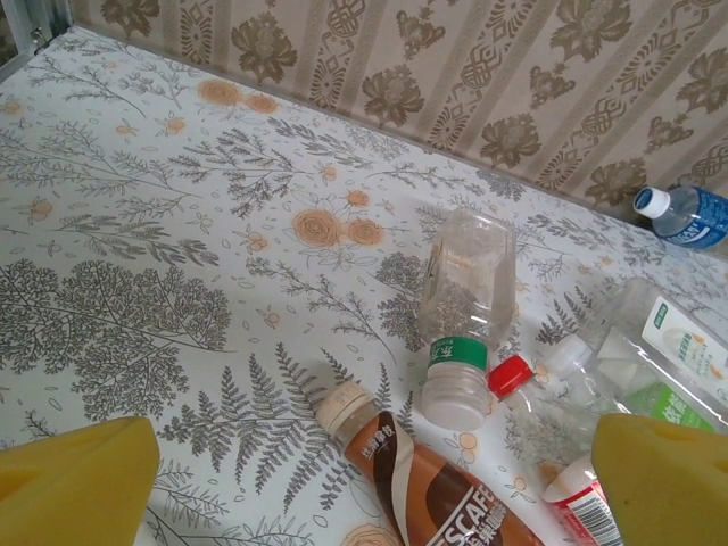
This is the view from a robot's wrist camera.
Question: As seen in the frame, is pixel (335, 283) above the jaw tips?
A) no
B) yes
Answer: B) yes

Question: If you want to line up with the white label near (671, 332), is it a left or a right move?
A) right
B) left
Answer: A) right

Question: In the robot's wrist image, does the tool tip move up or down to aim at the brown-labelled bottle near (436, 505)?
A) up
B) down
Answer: B) down

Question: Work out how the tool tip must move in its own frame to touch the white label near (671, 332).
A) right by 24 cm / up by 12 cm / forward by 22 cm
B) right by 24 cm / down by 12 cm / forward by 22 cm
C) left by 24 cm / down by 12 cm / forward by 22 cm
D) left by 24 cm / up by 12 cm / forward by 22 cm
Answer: B) right by 24 cm / down by 12 cm / forward by 22 cm

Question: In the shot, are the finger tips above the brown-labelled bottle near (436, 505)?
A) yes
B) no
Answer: A) yes

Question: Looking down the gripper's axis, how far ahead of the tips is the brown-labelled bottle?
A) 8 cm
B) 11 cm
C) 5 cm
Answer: A) 8 cm

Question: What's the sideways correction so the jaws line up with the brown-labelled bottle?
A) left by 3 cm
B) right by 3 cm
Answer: B) right by 3 cm

